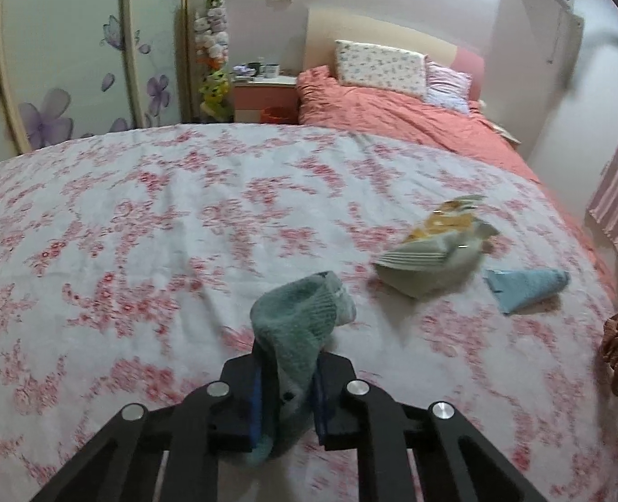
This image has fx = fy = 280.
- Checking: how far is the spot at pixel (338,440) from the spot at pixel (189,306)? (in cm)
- 11.2 centimetres.
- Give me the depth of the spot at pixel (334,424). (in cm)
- 6.2 centimetres.
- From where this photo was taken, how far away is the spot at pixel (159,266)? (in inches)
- 6.2 inches.
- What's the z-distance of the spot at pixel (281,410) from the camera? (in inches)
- 3.2 inches.
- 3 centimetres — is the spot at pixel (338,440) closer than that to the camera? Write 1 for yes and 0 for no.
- 0
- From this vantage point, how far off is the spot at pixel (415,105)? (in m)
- 1.518 metres.
